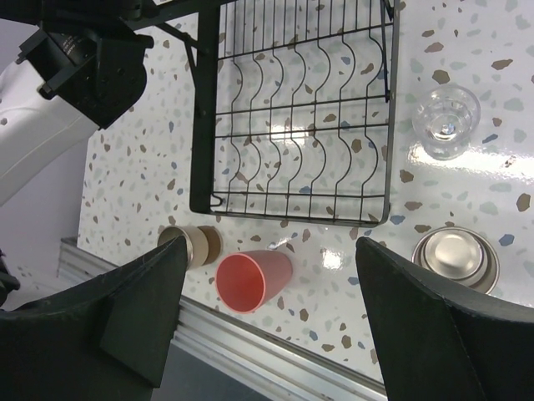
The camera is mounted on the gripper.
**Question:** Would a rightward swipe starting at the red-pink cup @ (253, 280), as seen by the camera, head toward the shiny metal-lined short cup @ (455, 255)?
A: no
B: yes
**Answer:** B

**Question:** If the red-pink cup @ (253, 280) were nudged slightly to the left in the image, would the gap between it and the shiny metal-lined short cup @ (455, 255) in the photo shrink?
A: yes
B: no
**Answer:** B

